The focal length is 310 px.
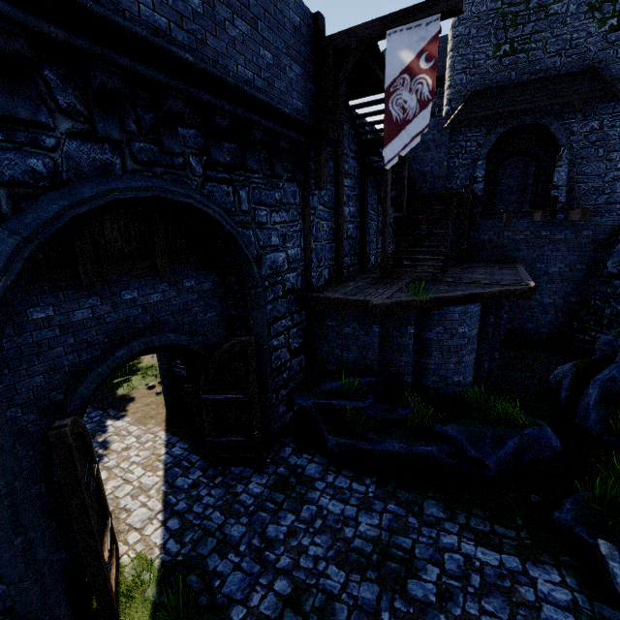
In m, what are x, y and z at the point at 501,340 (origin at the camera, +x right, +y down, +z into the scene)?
(9.65, 1.54, 15.63)

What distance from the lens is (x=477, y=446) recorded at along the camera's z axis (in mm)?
7055

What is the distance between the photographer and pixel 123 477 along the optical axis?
780cm

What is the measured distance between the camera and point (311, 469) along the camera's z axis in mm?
7672

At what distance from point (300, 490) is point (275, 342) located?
142 inches

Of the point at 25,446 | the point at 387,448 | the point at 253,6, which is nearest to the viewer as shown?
the point at 25,446

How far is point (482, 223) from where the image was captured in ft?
50.9

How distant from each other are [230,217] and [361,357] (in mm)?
5441

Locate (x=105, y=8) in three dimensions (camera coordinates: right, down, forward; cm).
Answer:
(-247, -364, 374)

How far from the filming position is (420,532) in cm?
575

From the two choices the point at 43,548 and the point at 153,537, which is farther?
the point at 153,537

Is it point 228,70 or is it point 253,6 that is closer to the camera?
point 228,70

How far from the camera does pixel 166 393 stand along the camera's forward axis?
1018 centimetres

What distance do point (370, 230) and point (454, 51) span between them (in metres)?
9.44

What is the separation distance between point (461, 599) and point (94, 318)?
7.28 meters

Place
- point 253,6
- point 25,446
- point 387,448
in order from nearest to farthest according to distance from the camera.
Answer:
point 25,446, point 253,6, point 387,448

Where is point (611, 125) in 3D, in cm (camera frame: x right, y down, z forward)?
(1230, -752, 1263)

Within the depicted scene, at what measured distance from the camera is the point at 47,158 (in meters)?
3.79

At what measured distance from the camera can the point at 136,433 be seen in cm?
948

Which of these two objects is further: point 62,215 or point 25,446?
point 25,446

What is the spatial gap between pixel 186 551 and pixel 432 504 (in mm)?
4933

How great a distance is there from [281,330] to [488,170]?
14.2 metres

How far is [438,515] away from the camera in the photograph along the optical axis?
6055 millimetres
